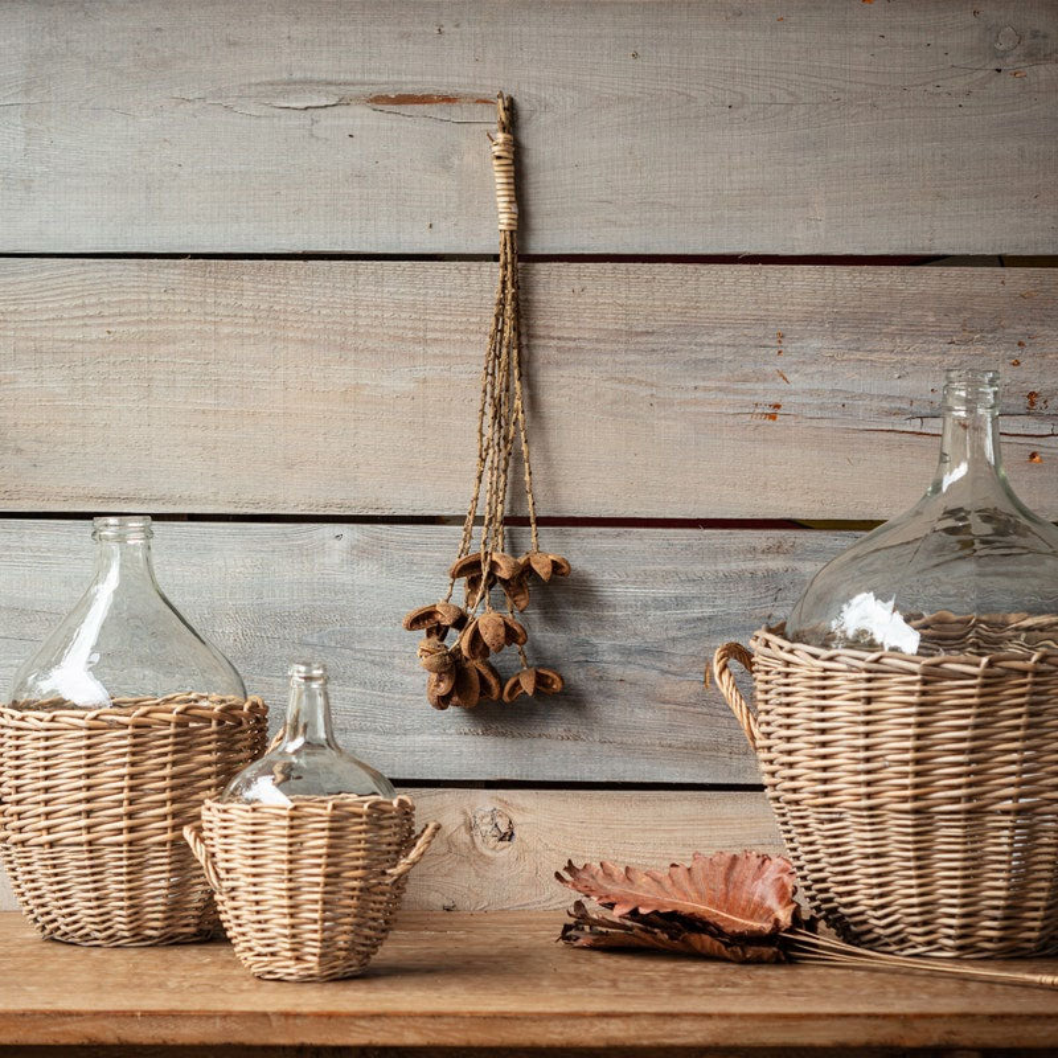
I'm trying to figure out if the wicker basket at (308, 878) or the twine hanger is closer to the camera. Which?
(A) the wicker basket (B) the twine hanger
(A)
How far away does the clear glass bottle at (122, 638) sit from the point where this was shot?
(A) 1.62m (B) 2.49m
(A)
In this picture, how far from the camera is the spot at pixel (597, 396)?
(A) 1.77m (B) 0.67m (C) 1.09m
(A)
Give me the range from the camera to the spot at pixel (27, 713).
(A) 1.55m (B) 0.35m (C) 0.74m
(A)
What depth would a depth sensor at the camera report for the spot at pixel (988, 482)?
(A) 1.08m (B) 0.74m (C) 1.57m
(C)
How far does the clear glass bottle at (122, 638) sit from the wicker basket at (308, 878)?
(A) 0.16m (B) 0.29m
(B)
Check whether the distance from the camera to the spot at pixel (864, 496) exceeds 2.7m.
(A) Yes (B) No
(B)
